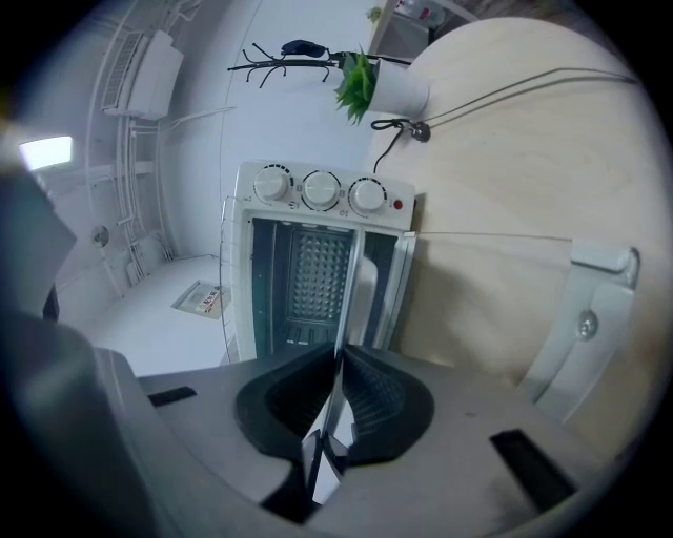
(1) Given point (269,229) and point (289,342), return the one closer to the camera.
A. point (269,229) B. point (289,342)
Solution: A
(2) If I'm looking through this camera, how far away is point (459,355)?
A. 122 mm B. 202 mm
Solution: A
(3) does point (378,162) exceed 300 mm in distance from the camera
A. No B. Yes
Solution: B
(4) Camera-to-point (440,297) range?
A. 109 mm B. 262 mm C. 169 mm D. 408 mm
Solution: C
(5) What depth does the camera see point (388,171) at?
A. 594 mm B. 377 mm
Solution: B
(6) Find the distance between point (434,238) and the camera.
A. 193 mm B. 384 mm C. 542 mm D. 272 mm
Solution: A
